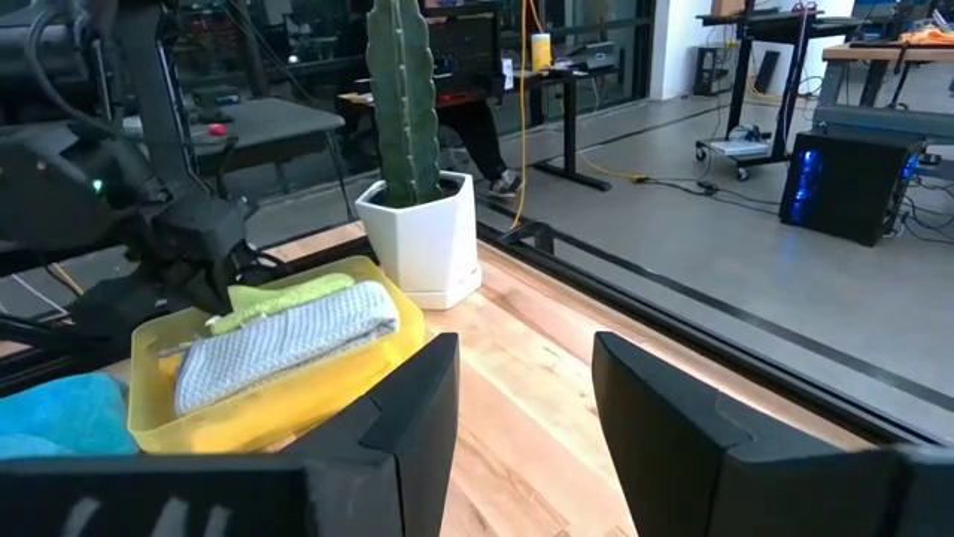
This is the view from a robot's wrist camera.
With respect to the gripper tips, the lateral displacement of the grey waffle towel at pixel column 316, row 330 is 17 centimetres left.
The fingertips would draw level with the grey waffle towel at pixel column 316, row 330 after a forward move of 31 centimetres.
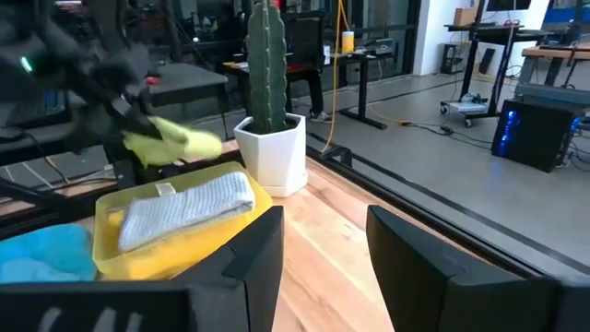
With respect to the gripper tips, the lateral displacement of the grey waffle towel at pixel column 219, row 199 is 14 centimetres left.
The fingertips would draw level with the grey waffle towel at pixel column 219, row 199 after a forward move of 33 centimetres.
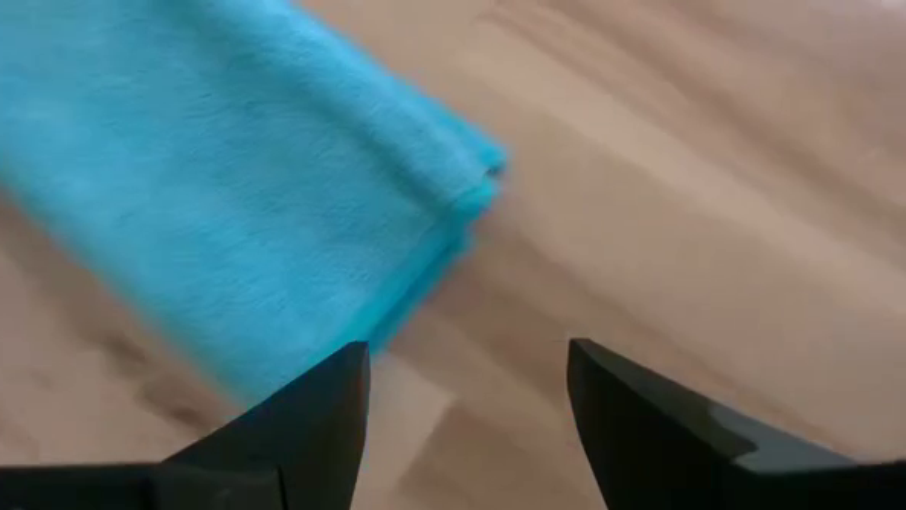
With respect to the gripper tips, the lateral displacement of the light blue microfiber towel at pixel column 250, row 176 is 6 centimetres left.
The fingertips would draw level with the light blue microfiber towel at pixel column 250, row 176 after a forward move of 6 centimetres.
